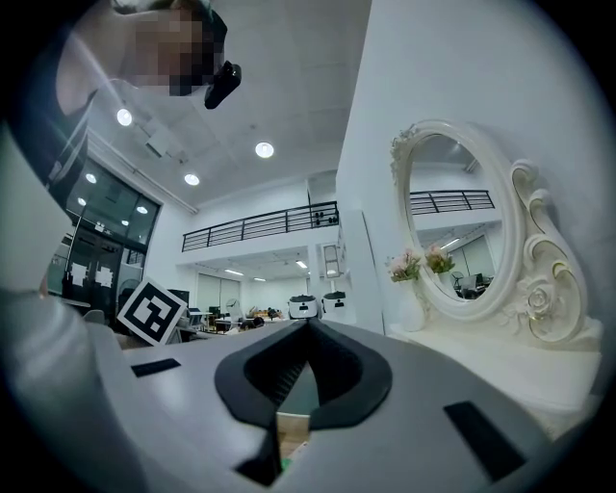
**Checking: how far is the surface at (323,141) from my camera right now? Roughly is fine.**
Around 4.1 m.

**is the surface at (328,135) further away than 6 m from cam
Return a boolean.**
False

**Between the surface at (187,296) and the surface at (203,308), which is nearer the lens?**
The surface at (187,296).

